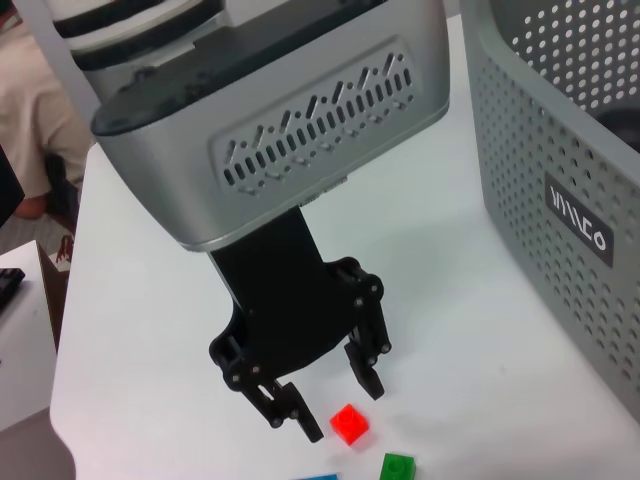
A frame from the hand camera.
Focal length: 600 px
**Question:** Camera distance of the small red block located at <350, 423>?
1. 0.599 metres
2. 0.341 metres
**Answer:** 2

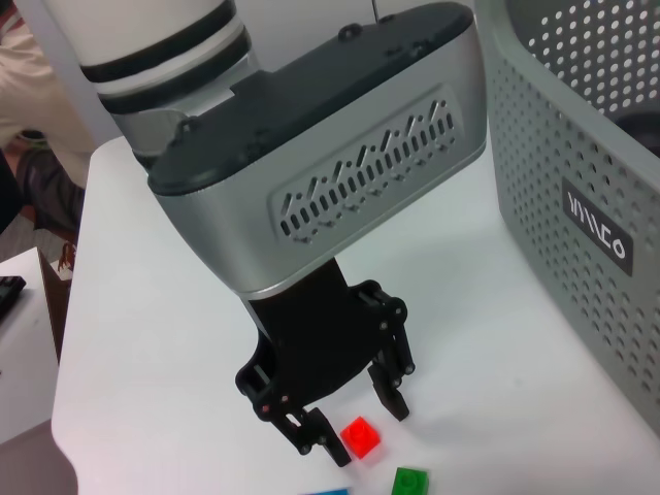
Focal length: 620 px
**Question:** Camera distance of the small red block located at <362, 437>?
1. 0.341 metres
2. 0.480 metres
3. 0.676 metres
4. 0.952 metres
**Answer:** 1

